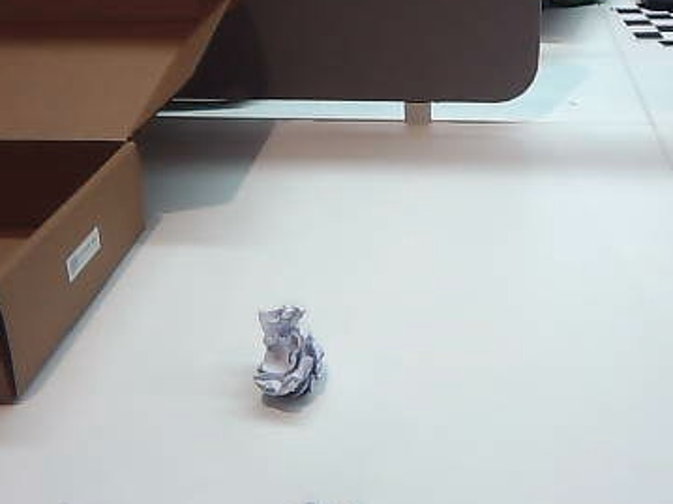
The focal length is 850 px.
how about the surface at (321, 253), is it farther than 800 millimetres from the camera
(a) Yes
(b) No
b
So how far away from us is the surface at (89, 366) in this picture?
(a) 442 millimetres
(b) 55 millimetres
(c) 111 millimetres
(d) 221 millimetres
a
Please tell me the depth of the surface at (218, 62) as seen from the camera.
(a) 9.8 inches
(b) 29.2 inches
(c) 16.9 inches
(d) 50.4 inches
b
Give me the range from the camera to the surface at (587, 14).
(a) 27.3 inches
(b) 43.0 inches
b
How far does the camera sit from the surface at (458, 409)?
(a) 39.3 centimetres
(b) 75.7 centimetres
a
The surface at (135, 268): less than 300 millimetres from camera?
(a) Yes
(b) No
b
